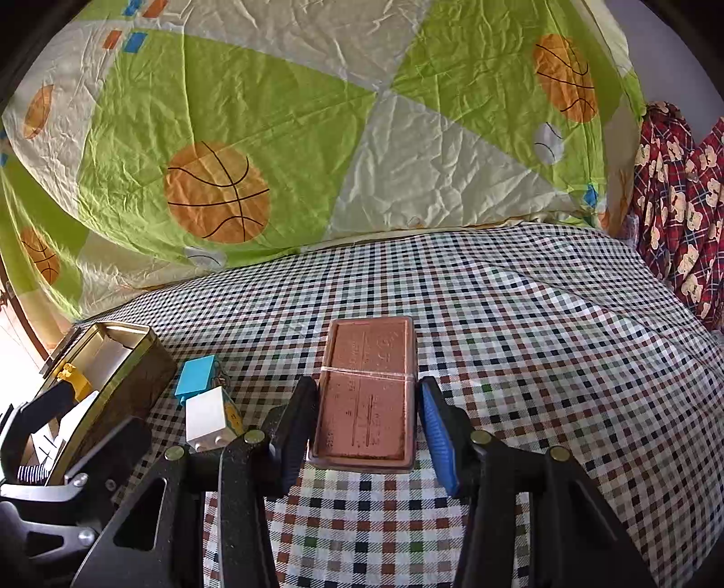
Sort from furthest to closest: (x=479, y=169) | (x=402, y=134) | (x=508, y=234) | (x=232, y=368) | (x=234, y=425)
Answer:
(x=508, y=234), (x=479, y=169), (x=402, y=134), (x=232, y=368), (x=234, y=425)

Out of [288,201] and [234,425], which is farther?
[288,201]

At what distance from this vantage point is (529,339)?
201mm

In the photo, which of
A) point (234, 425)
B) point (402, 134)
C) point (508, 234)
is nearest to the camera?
point (234, 425)

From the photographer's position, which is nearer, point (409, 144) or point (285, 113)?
point (285, 113)

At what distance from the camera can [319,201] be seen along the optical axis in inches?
13.30

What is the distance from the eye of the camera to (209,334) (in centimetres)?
27.7

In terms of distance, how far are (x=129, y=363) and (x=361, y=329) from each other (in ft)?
0.698

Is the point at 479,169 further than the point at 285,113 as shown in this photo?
Yes

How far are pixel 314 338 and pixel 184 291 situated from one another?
0.920ft

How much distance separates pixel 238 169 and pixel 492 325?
34.2 cm

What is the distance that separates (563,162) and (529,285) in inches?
9.95

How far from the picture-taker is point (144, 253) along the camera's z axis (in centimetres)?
35.5

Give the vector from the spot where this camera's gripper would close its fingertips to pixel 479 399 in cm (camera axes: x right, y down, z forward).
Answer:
(7.5, 2.2, 3.8)

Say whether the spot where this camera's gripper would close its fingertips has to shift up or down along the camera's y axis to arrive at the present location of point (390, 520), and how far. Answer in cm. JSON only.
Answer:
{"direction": "down", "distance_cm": 7.3}

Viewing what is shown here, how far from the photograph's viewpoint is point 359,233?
377 millimetres

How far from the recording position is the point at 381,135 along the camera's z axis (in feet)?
0.962

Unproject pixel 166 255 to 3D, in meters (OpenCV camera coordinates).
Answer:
(-0.328, -0.092, 0.367)

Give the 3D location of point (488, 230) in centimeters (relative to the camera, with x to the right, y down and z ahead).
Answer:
(18.0, -11.7, 36.5)

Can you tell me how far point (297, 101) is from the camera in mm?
257

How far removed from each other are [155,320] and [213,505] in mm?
323

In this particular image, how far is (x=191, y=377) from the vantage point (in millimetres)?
180

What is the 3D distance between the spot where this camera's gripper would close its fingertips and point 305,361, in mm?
108

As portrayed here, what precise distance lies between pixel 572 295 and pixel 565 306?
0.017m

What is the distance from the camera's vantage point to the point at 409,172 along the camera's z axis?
0.324 meters

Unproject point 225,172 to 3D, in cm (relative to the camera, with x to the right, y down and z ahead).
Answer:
(-18.1, -18.0, 29.5)

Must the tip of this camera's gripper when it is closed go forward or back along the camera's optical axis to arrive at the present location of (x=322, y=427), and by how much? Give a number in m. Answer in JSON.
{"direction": "back", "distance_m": 0.024}
